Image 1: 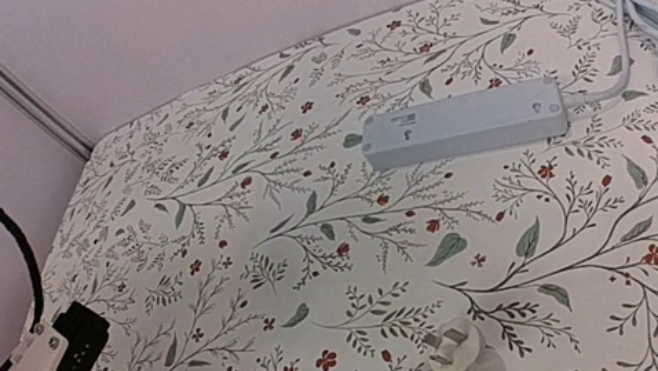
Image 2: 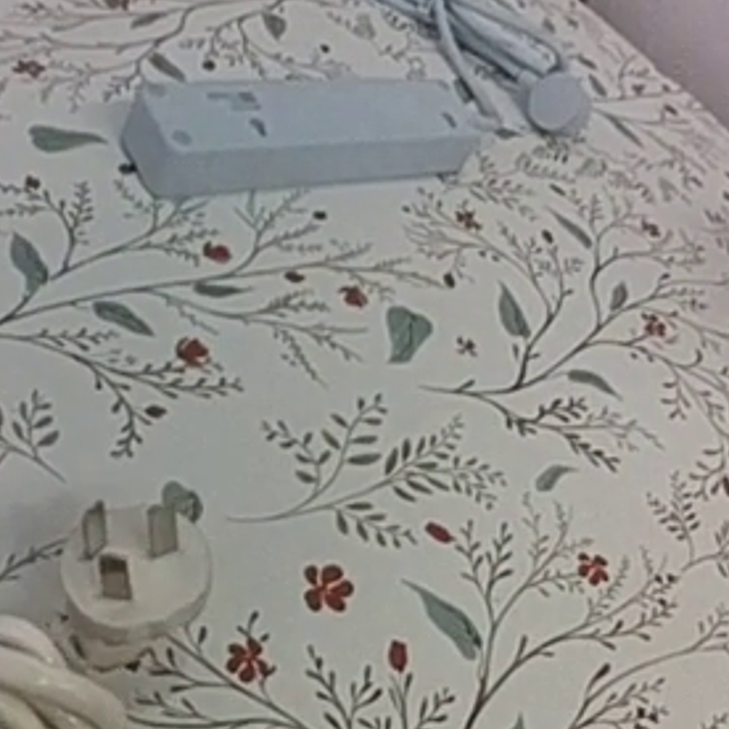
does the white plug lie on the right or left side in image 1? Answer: Right.
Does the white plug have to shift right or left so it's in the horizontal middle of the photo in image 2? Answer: Right.
